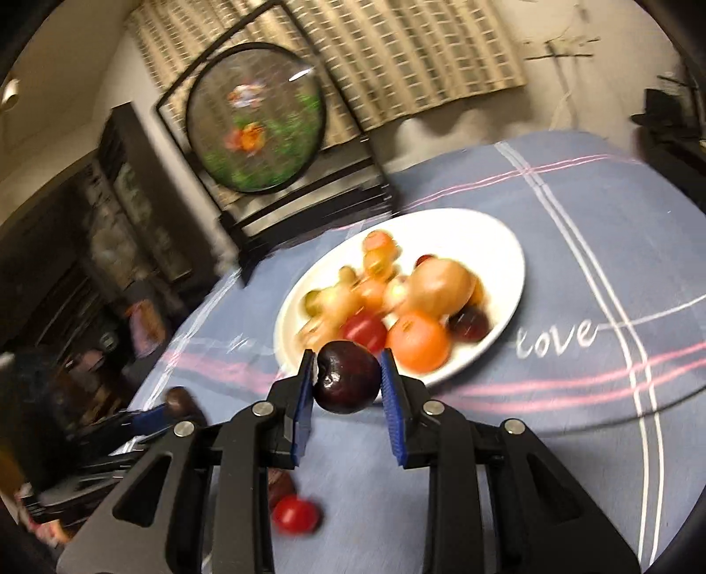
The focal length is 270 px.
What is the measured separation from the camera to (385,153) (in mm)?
987

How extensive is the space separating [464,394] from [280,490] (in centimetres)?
15.4

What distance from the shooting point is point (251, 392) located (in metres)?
0.271

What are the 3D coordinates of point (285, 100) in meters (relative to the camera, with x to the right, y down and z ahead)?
(-0.105, -0.308, 0.359)

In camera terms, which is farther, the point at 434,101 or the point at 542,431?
the point at 434,101

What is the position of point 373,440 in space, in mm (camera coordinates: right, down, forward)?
(18, 112, 176)

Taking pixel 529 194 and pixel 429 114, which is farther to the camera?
pixel 429 114

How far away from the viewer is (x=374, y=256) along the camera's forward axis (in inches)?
11.58

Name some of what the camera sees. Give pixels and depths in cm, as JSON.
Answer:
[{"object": "glossy round dark plum", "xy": [347, 377], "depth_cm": 10.4}]

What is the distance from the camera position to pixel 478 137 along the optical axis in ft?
2.707

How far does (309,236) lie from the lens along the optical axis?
0.551m

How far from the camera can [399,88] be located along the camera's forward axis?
2.406 ft

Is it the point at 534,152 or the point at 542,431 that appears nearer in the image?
the point at 542,431

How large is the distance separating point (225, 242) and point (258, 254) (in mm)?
1136

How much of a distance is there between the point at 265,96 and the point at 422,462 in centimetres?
50.0

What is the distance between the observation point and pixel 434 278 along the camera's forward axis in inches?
6.88

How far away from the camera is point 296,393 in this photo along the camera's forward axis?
0.295ft

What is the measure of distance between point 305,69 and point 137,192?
1.579 m
